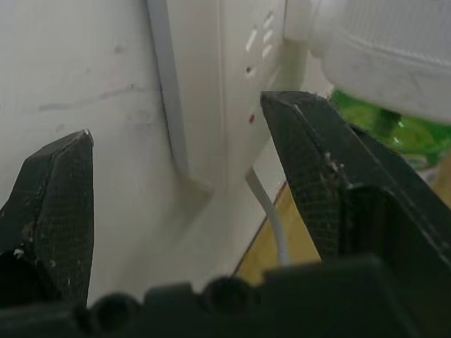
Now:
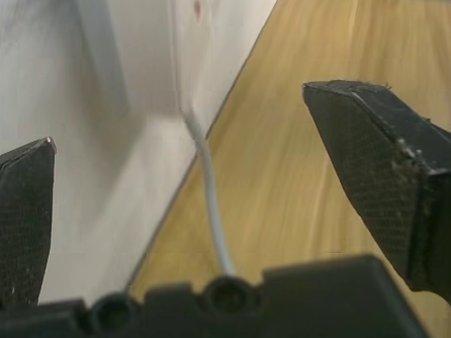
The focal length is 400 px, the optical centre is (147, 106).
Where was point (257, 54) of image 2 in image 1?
hidden
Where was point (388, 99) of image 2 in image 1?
on the gripper
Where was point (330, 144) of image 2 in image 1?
on the gripper
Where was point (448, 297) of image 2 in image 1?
on the gripper
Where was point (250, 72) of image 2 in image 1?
hidden
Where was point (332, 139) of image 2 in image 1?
on the gripper
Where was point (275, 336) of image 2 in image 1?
on the gripper
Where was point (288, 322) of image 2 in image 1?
on the gripper
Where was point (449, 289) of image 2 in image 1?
on the gripper
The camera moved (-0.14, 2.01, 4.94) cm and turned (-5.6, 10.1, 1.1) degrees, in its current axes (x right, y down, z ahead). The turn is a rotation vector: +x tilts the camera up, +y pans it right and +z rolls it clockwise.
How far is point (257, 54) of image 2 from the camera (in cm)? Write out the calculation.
In image 1: hidden, so can't triangulate
Estimated depth ~ 42.2 cm
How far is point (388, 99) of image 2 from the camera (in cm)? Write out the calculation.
In image 1: it moves with the camera, so can't triangulate
Estimated depth ~ 8.2 cm
